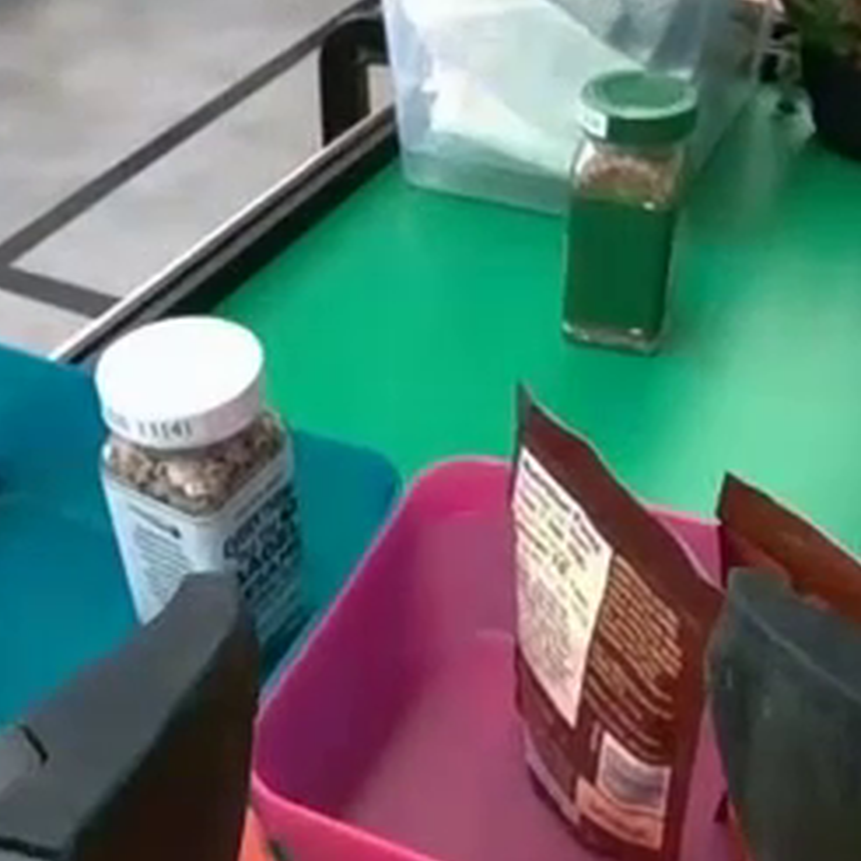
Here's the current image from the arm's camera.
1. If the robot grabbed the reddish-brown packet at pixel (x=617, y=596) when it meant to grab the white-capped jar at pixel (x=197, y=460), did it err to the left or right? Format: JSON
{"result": "right"}
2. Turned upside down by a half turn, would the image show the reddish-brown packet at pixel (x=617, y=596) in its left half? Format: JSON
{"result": "yes"}
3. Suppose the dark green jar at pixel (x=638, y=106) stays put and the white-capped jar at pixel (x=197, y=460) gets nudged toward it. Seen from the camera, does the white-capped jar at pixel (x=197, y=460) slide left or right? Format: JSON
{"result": "right"}
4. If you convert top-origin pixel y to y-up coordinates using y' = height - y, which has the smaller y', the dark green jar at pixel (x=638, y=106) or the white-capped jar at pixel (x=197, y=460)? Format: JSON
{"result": "the white-capped jar"}
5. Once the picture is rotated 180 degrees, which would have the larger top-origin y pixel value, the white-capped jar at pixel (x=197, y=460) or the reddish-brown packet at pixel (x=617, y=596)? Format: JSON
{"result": "the white-capped jar"}
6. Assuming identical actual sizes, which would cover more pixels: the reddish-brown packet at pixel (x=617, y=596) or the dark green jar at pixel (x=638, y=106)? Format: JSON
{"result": "the reddish-brown packet"}
